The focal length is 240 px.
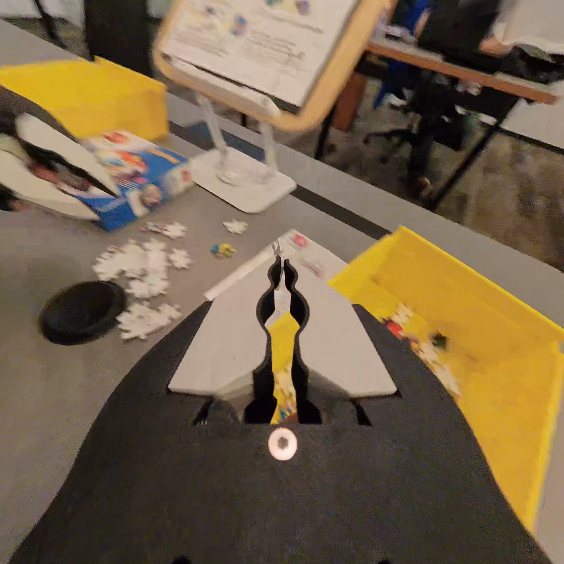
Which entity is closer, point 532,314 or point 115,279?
point 532,314

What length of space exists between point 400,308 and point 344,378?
1.105 feet

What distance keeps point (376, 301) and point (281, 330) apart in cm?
20.3

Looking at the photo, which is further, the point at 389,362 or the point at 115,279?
the point at 115,279

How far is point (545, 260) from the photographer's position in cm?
164.6

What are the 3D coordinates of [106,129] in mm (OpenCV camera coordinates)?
(-348, -302, 469)

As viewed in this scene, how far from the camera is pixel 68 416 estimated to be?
9.18 inches

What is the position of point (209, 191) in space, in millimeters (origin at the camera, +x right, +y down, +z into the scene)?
(-147, -183, 480)

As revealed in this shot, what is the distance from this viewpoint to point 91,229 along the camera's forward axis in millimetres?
378

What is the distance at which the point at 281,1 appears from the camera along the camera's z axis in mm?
340

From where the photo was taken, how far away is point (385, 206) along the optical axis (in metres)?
0.533

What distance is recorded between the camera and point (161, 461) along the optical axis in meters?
0.047

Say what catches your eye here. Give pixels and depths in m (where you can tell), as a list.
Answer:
- black ring stand (80,314)
- yellow bin (503,412): 0.231 m
- blue puzzle box (143,183): 0.391 m

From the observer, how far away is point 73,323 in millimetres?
276

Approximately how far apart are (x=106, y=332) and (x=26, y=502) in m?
0.151

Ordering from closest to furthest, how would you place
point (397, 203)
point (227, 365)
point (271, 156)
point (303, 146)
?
1. point (227, 365)
2. point (271, 156)
3. point (397, 203)
4. point (303, 146)

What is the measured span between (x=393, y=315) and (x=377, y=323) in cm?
29.9

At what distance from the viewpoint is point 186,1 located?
1.284 ft
